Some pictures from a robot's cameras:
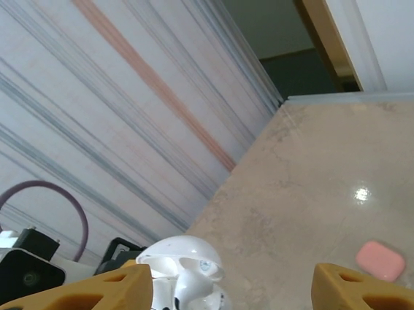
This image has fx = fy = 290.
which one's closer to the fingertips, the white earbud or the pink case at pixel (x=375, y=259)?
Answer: white earbud
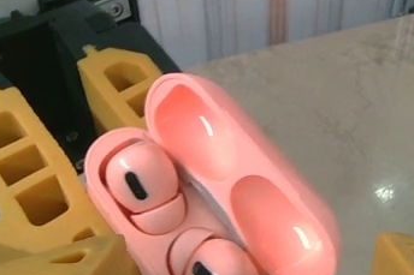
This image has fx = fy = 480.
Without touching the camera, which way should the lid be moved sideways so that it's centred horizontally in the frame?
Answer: left
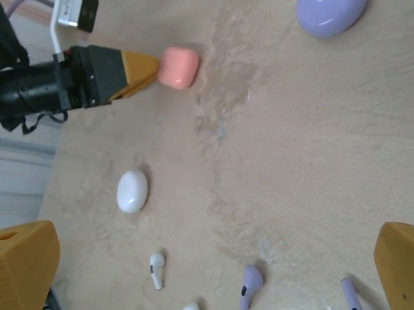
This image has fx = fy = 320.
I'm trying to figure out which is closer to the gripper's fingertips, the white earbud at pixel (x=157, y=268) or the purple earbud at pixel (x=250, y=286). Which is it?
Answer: purple earbud
